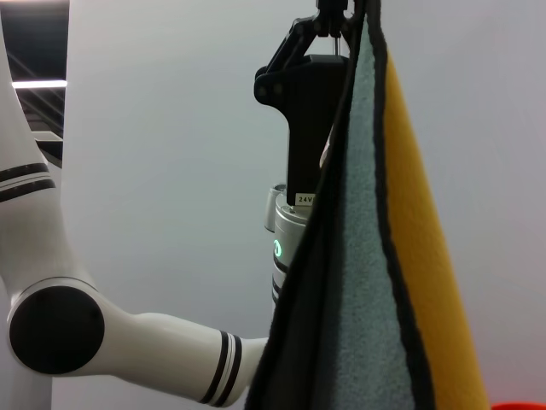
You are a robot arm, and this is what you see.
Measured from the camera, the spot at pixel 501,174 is 0.646 m away.
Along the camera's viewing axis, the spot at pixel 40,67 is 4.255 m out.
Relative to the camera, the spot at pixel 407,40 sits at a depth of 0.688 m.
